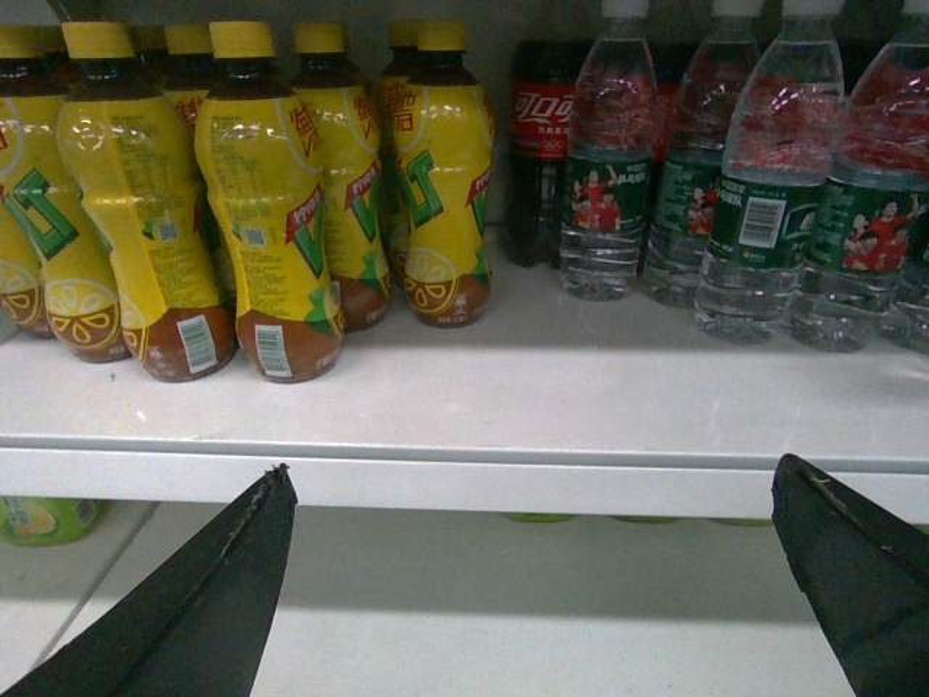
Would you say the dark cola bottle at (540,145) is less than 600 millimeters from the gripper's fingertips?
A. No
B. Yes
B
